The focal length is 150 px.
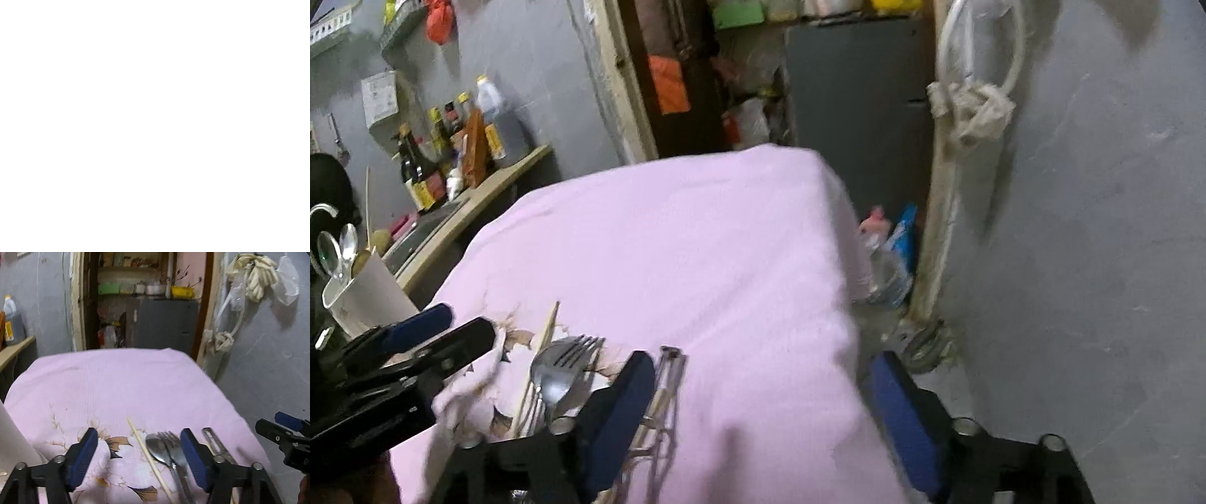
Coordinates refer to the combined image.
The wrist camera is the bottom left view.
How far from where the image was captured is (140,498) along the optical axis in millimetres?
111

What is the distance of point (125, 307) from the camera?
1716mm

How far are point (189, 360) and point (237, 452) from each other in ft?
0.94

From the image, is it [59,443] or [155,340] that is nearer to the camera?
[59,443]

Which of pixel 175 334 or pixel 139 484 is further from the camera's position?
pixel 175 334

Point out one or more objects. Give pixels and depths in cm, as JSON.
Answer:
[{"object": "chopstick", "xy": [156, 471], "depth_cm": 14.2}]

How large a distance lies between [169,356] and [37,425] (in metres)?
0.35

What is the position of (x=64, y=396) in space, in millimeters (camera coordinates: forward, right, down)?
(216, -155, 30)

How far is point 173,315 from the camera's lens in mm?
1054

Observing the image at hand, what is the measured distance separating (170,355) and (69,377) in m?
0.27

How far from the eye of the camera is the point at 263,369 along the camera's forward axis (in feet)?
1.84

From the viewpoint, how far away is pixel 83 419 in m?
0.19

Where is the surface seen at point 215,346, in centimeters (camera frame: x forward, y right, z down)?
(70.5, 31.4, -16.5)

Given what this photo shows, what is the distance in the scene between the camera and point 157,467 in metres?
0.15

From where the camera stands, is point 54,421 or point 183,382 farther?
point 183,382

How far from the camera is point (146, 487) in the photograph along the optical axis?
0.12 meters

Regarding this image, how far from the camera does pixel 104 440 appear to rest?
0.535 feet

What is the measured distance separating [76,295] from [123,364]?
0.47m
